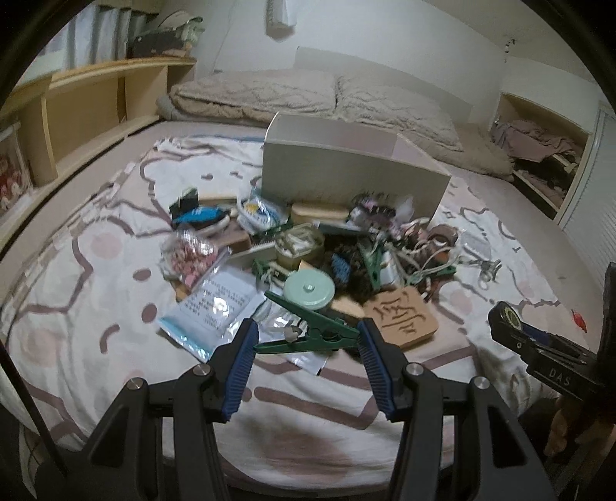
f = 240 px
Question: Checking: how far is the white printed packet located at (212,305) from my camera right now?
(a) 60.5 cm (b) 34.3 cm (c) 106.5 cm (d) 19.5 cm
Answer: d

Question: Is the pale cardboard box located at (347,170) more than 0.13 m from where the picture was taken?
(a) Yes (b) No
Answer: a

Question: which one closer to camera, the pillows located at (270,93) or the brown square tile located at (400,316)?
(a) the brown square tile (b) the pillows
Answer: a

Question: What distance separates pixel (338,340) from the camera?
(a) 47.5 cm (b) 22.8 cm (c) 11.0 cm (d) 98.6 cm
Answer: c

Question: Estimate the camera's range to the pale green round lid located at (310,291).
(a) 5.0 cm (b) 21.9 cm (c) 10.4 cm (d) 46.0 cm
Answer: b

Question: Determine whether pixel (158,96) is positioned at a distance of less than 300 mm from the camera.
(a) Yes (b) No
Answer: b

